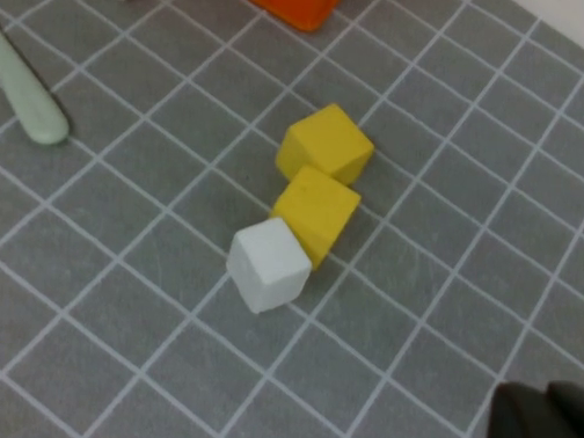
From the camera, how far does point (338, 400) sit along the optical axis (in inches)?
14.03

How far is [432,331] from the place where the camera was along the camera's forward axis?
390mm

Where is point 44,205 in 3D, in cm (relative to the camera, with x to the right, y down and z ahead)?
(-13.2, -0.7, 37.1)

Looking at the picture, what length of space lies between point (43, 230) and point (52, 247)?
0.037 feet

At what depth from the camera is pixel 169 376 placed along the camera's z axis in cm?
34.1

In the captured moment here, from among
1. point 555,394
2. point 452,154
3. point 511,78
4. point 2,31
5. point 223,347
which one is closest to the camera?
point 555,394

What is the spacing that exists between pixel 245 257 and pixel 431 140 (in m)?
0.173

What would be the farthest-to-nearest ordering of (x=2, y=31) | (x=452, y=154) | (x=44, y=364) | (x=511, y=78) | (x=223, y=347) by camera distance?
(x=511, y=78) > (x=452, y=154) > (x=2, y=31) > (x=223, y=347) > (x=44, y=364)

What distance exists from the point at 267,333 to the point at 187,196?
9.1 centimetres

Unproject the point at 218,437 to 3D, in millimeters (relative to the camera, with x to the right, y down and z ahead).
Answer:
(-35, 105, 332)

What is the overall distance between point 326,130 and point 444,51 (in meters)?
0.154

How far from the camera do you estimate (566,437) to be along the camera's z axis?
0.313ft

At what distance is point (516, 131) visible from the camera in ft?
1.577

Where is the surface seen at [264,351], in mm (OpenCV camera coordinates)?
(-14, 68, 359)

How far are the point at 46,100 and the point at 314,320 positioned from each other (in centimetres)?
19.6

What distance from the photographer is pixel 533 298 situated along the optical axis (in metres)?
0.418

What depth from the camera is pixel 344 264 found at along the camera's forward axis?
39.6 cm

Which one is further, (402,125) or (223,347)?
(402,125)

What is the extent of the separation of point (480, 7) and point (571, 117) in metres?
0.106

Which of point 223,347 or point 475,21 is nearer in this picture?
point 223,347

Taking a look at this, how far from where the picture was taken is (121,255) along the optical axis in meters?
0.367

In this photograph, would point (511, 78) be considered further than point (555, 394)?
Yes

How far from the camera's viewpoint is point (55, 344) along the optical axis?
336 mm
